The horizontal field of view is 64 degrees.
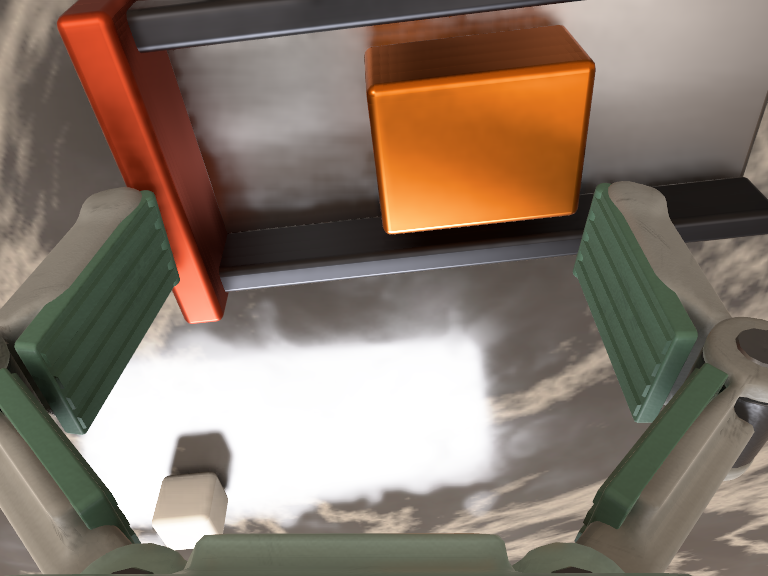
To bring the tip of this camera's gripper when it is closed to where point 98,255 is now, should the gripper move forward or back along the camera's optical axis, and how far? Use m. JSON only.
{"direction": "back", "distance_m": 0.026}

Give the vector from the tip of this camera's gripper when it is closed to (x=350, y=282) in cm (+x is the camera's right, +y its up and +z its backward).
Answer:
(-0.7, -1.2, -6.3)

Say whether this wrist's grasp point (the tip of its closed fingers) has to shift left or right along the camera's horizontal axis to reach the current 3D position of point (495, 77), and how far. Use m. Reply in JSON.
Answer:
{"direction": "right", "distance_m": 0.025}

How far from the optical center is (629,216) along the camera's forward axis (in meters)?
0.117

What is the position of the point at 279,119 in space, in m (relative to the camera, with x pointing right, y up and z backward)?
(-0.025, 0.040, -0.146)

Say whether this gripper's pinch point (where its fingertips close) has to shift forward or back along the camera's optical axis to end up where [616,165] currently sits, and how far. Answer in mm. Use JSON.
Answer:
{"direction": "forward", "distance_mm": 23}

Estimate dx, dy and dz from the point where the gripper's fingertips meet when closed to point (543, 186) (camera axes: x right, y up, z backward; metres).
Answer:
(0.039, 0.009, 0.002)

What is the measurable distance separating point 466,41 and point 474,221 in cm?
3.9

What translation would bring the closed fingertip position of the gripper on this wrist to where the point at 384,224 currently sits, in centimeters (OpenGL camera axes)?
(0.4, 0.1, -0.3)

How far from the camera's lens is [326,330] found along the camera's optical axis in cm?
21.2

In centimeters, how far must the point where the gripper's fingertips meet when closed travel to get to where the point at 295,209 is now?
3.4

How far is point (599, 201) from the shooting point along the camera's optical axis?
126mm

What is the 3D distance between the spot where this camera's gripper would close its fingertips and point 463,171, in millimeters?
24

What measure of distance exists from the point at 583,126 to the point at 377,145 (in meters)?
0.042

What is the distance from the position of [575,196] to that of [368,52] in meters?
0.056

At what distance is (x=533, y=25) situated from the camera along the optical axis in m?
0.134

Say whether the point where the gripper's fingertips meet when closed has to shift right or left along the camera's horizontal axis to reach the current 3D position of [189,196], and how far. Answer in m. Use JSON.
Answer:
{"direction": "left", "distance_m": 0.040}

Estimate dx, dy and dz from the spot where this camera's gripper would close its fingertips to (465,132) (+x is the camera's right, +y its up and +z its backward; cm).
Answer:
(2.0, 1.8, 1.1)

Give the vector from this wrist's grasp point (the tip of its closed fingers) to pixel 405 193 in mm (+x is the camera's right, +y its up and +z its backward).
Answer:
(8, 7, 3)

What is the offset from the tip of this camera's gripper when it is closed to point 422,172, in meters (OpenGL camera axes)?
(0.012, 0.011, 0.006)
